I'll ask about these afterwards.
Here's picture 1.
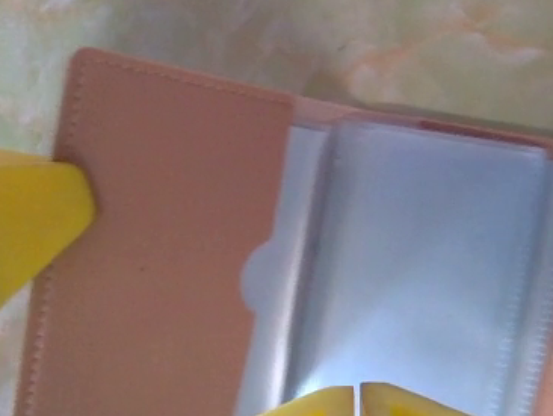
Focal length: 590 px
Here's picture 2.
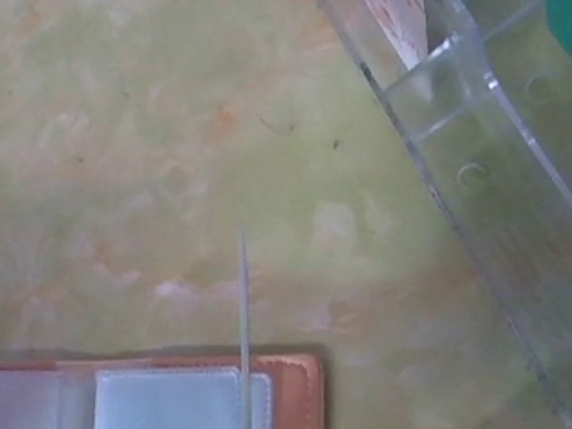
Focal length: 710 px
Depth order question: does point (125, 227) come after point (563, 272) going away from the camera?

Yes

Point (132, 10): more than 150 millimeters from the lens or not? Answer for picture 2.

Yes

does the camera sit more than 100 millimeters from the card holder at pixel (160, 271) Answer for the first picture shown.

Yes

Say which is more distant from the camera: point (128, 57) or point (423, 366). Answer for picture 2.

Point (128, 57)

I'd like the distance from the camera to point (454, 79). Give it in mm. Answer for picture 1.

About 159 millimeters

